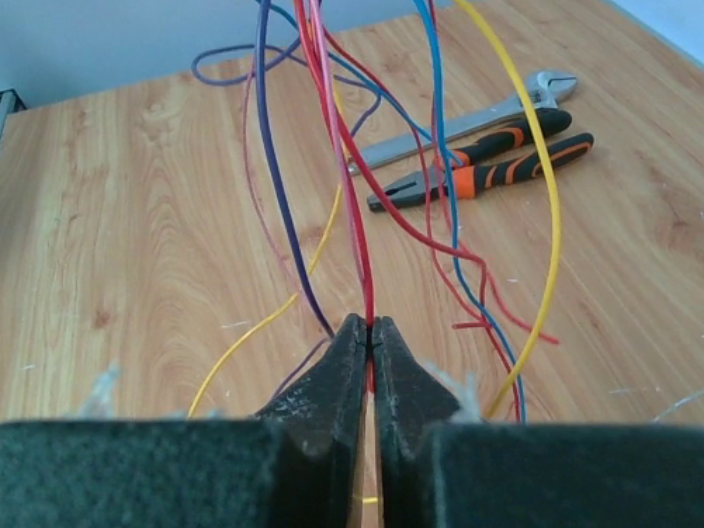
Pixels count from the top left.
In this image, the depth of the spot at pixel (389, 374) is roughly 100 mm.
The spot at pixel (31, 165) appears at a camera distance of 559 mm.
Between the spot at pixel (277, 353) and the spot at pixel (207, 49), the lens is nearest to the spot at pixel (277, 353).
A straight line from the spot at pixel (389, 374) to the spot at pixel (31, 165) would be 578 mm long.
The scene depth at the spot at pixel (616, 299) is 367 mm.
